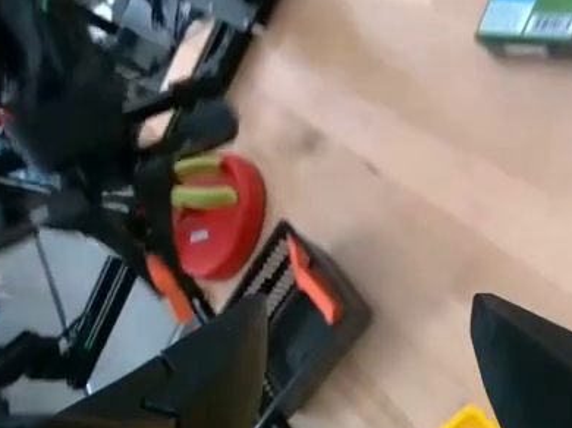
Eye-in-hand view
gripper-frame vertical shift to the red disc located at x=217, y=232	12.3 cm down
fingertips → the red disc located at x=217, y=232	42.9 cm
